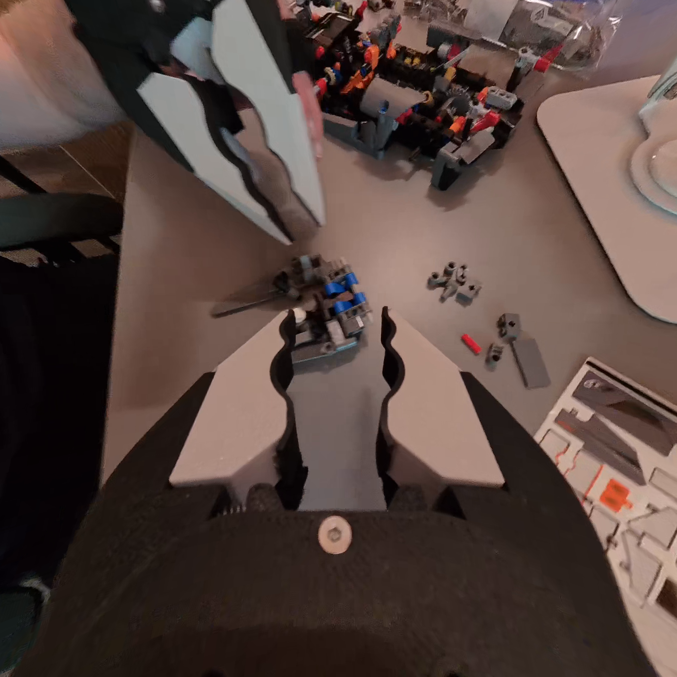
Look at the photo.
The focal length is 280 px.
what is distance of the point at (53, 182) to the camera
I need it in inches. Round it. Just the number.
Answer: 53
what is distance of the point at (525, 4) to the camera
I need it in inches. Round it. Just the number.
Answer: 11
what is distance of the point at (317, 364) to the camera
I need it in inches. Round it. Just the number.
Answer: 8
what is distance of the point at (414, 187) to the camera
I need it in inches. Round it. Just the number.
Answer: 10
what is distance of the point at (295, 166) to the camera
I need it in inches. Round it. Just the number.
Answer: 6
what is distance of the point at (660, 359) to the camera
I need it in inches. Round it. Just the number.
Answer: 7
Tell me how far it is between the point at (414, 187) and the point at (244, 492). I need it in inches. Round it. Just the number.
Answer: 10
